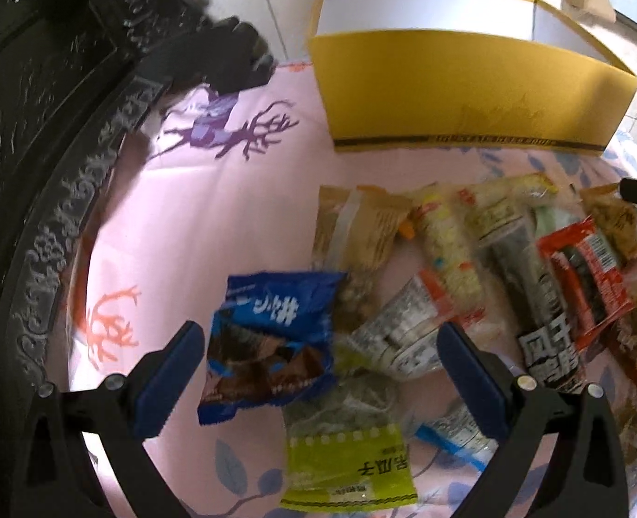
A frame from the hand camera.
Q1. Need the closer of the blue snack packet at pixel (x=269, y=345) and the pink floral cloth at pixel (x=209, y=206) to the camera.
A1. the blue snack packet

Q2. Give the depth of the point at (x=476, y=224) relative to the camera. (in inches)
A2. 6.7 inches

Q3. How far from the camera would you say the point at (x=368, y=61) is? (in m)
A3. 0.166 meters

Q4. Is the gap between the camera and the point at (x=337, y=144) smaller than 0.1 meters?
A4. no

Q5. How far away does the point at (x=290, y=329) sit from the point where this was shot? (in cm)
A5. 15.4 centimeters

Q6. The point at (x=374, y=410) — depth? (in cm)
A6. 14.8 centimeters

